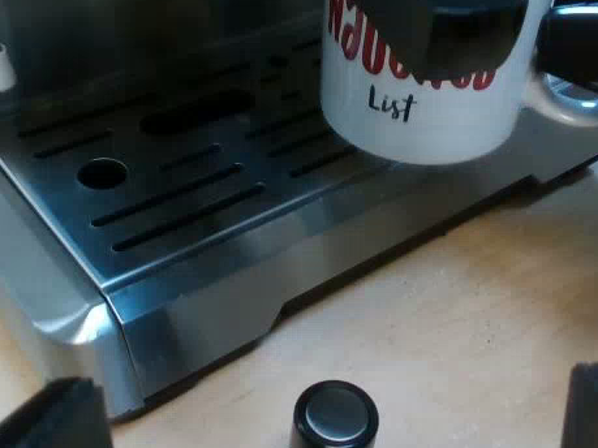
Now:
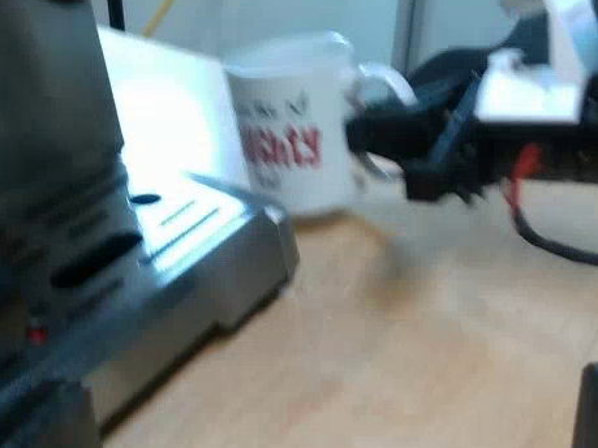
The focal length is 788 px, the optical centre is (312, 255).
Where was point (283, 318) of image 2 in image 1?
[592, 194]
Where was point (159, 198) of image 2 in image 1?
hidden
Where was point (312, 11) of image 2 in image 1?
out of view
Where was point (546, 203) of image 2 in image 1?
out of view
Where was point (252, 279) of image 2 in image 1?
[576, 143]
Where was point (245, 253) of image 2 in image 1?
hidden
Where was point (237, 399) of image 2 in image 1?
[533, 258]
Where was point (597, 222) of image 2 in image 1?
out of view
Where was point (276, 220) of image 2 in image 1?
out of view
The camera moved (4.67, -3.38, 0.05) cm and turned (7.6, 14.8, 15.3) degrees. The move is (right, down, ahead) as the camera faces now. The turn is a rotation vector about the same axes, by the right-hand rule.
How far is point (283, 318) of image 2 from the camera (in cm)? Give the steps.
In image 1: (592, 194)
Lens distortion: small
Corrected for the turn = (592, 194) rotated by (-7.6, -14.8, -15.3) degrees = (368, 257)
Parallax in x = 368 − 283 = 85 px
Pixels from centre = 368 − 312 = 56 px
Depth = (focal length × move right − pixels from centre × move ahead) ÷ parallax = (788 × 4.67 − 56 × 0.05) ÷ 85 = (3679.96 − 2.8) ÷ 85 = 3677.16 ÷ 85 = 43.3 cm
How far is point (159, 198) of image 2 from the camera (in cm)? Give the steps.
In image 1: hidden, so can't triangulate
Estimated depth ≈ 43.7 cm
